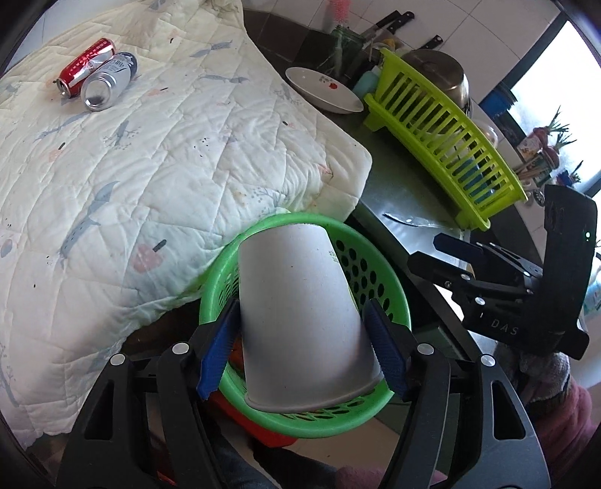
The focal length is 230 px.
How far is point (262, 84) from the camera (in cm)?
34.0
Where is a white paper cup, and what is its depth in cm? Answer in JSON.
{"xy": [310, 357], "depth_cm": 8.6}
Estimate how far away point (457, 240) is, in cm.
18.9
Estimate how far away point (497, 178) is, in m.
0.321
